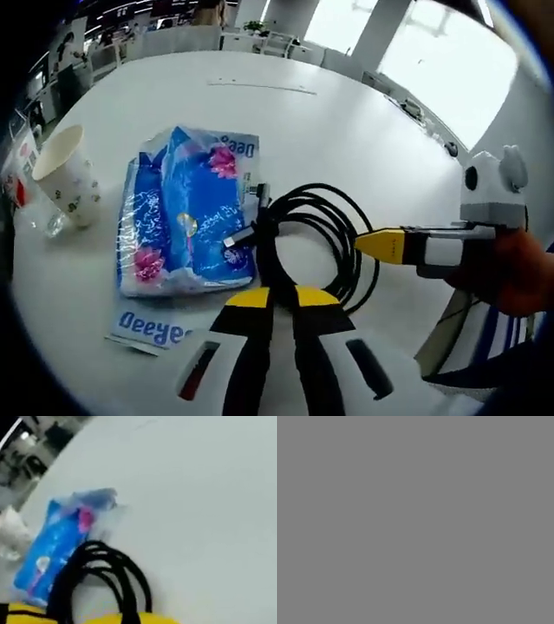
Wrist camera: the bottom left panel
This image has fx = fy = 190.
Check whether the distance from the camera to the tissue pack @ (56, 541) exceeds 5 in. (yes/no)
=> Yes.
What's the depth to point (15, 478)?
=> 342.6 cm.
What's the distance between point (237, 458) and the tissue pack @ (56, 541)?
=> 23.9 cm.
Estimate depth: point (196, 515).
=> 16.9 cm.
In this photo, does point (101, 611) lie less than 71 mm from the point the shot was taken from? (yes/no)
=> No.
